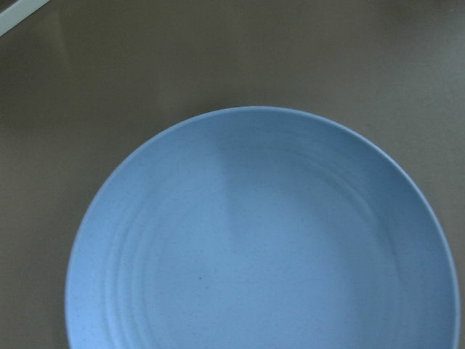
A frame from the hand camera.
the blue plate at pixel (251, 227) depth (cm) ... 22.3
